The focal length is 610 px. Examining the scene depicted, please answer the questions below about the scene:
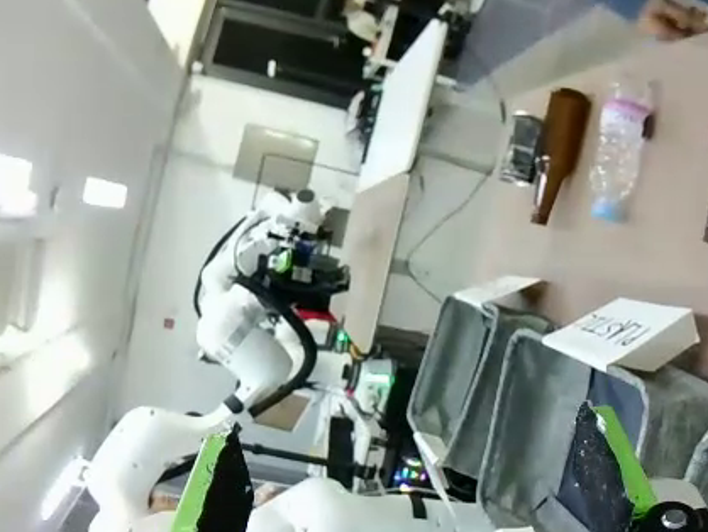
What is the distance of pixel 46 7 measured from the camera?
8.171 feet

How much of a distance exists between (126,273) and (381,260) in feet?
9.43

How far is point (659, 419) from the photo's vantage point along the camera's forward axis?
1.251ft

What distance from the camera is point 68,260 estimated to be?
131.86 inches

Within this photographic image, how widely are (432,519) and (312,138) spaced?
3.91 metres

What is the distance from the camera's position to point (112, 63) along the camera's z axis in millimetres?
3442

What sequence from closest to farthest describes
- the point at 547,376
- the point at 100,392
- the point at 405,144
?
the point at 547,376 → the point at 405,144 → the point at 100,392

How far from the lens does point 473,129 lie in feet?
9.36

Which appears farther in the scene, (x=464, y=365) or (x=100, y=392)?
(x=100, y=392)

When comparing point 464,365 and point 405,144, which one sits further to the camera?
point 405,144

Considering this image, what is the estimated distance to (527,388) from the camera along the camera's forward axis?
0.65m

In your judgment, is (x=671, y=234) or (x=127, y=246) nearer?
(x=671, y=234)

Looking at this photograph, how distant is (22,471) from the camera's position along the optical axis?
2.95 metres

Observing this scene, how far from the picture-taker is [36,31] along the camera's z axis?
2.47 metres

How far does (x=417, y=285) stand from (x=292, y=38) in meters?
2.94

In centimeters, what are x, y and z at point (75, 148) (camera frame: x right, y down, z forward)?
(-156.8, -66.6, 318.8)

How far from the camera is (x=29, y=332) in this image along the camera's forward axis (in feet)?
9.69

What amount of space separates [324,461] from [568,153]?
132.7 centimetres

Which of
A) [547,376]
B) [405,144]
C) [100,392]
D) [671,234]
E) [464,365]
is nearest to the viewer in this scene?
[671,234]

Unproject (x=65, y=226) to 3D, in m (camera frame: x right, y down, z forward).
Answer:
(-1.641, -0.235, 3.241)

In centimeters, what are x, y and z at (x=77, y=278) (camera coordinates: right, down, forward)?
(-170.2, 6.6, 353.0)

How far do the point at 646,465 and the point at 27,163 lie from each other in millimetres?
2986

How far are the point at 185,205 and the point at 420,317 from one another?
2826 millimetres
